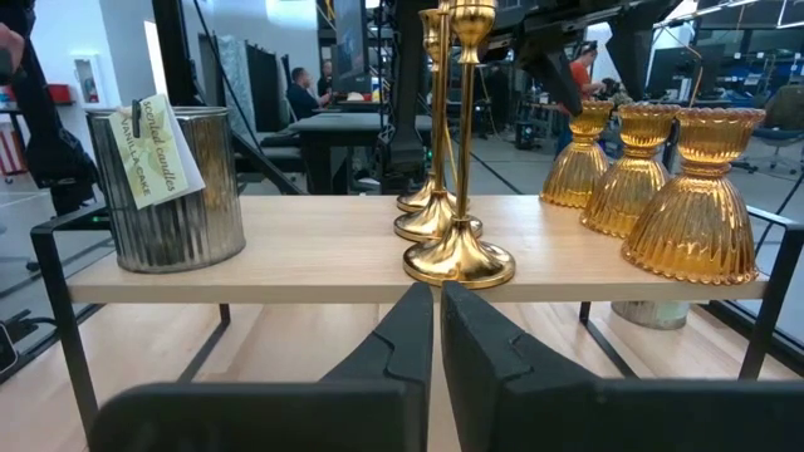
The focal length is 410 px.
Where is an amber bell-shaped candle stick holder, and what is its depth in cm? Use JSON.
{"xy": [691, 239], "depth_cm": 23.5}
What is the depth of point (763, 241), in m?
0.249
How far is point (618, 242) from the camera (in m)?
0.288
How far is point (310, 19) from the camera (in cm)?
493.6
